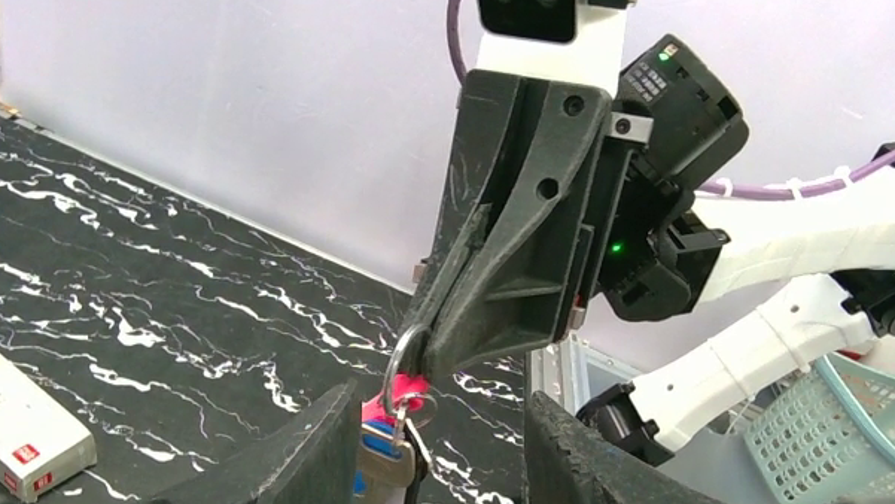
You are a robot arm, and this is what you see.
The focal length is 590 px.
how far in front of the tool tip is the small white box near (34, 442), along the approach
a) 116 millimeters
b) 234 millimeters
a
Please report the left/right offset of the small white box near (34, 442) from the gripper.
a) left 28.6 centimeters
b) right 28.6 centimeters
a
